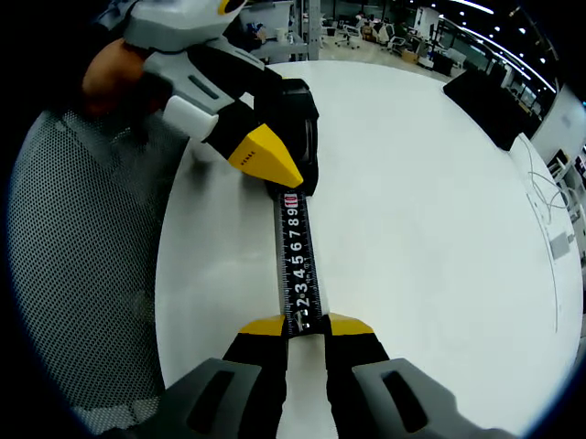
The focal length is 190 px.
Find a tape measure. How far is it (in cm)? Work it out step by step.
Pixel: (296, 260)
Endpoints: (280, 265), (314, 261)
Apparent size = √((314 - 280)² + (265 - 261)²) = 34 px
Real size ≈ 2.4 cm
Distance from the camera = focal length · real size / apparent size = 190 · 2.4 / 34 = 13.4 cm
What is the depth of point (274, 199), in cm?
16.6
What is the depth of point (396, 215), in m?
0.16
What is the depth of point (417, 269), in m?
0.14
